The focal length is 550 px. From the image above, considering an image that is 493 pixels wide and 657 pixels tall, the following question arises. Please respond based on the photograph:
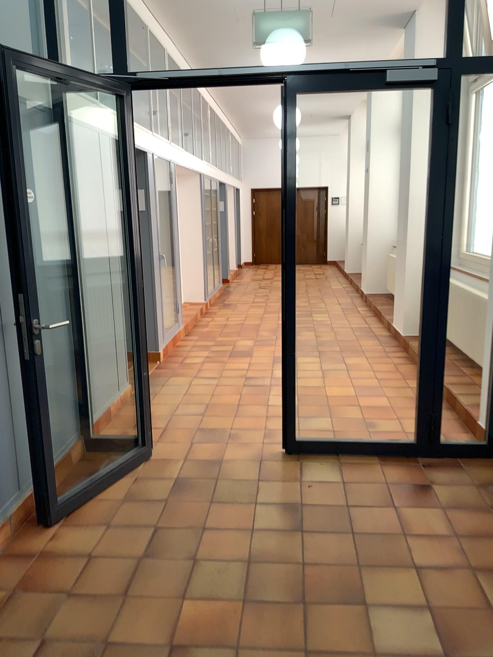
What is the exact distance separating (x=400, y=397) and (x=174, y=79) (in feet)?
9.91

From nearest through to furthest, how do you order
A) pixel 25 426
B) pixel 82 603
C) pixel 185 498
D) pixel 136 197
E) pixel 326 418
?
pixel 82 603
pixel 25 426
pixel 185 498
pixel 136 197
pixel 326 418

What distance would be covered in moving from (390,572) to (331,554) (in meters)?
0.28

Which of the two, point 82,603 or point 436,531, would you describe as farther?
point 436,531

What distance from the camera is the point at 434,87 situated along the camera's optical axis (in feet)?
10.1

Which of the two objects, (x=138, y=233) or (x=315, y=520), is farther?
(x=138, y=233)

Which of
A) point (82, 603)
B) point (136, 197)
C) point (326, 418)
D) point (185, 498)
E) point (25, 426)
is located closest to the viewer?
point (82, 603)

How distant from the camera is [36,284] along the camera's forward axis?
10.3 ft

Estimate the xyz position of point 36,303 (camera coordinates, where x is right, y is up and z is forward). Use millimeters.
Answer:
(-1008, 89, 2650)

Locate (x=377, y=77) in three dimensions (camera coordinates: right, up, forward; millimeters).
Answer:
(722, 1336, 3010)

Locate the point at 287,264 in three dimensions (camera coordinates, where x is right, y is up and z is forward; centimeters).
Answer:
(25, 34, 333)

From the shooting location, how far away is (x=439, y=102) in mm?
3096

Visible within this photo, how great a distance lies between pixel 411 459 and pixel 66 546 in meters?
2.07

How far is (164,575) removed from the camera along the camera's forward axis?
96.1 inches

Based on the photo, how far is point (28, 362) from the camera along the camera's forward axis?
2.62 meters

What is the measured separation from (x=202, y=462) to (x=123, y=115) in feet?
7.13

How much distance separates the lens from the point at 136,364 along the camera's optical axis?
11.3 feet

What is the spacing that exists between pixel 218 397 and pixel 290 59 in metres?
2.69

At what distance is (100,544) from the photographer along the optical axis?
8.80 feet

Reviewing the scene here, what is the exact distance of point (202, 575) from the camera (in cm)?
243

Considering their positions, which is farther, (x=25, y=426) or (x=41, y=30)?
(x=41, y=30)

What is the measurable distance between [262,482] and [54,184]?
219cm

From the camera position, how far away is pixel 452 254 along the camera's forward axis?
323cm
